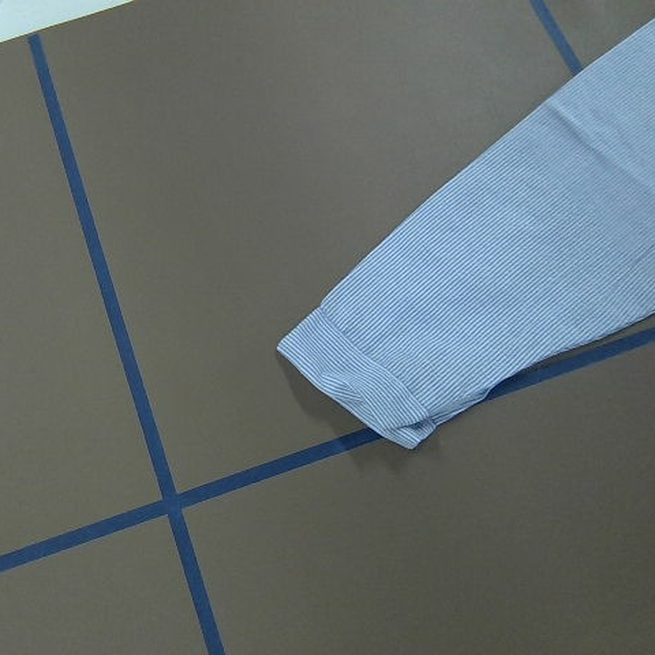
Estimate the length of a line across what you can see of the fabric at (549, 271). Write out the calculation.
True span ≈ 15.5 cm
Opposite edges: (464, 169), (603, 336)
Span in pixels = √((603 - 464)² + (336 - 169)²) = 217 px
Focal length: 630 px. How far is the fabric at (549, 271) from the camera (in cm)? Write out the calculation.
Depth = focal length · true span / span in pixels = 630 · 15.5 / 217 = 45.0 cm
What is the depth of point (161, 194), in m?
0.48
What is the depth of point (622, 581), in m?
0.40
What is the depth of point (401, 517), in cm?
41.8
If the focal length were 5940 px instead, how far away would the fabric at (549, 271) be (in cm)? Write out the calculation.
Depth = focal length · true span / span in pixels = 5940 · 15.5 / 217 = 424.3 cm
